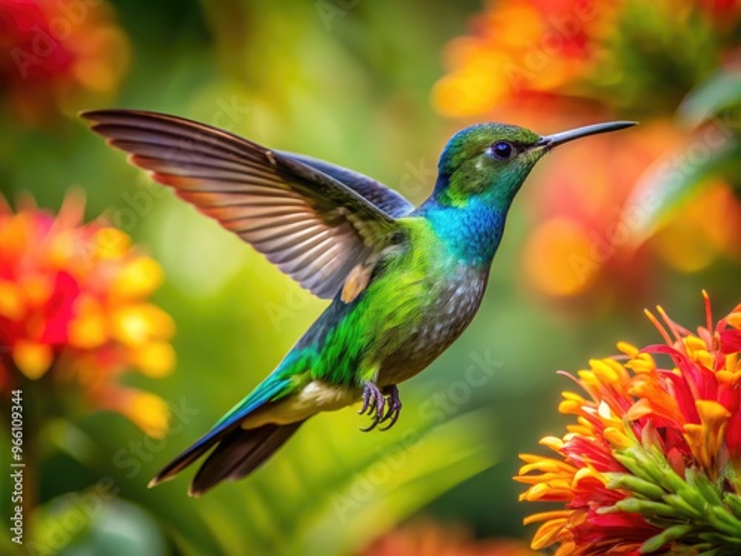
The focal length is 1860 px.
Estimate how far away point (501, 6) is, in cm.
44.2
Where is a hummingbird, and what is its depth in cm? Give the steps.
Location: (340, 261)
Edges: (153, 479), (633, 123)
Size in the image = sqrt((633 - 153)**2 + (479 - 123)**2) = 598 px
Real size ~ 10.3 cm
Depth = focal length * real size / size in the image = 1860 * 10.3 / 598 = 32.0 cm
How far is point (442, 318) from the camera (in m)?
0.316
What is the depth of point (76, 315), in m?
0.373
